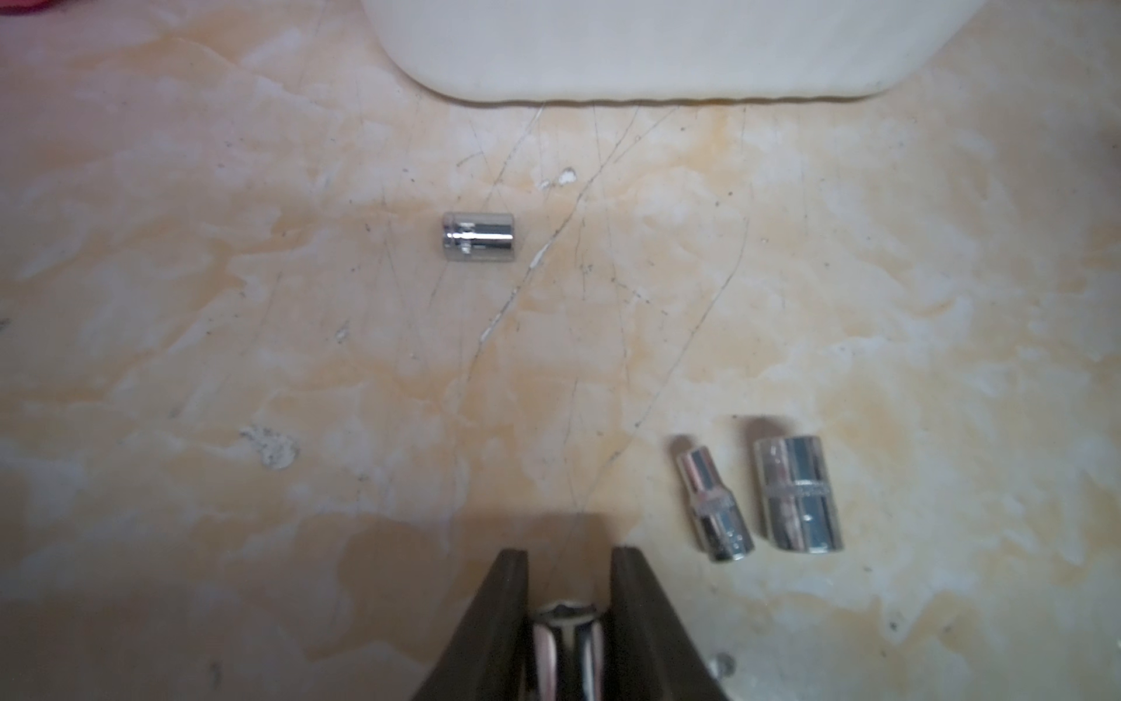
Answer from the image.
the small stepped chrome socket located at (721, 529) measured width (mm): 11
